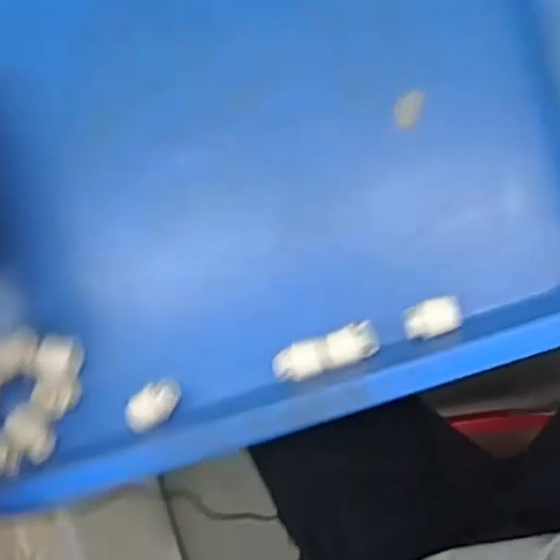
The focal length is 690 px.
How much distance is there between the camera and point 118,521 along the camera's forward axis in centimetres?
106.8

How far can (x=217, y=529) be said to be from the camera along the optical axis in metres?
1.146

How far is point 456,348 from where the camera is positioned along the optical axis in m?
0.379

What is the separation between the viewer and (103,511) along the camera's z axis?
3.460 ft

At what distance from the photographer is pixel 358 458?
57.6 cm

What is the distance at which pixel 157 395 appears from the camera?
40.5cm

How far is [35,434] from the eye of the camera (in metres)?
0.417

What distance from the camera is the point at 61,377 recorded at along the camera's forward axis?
419 mm

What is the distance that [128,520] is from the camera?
1.081m
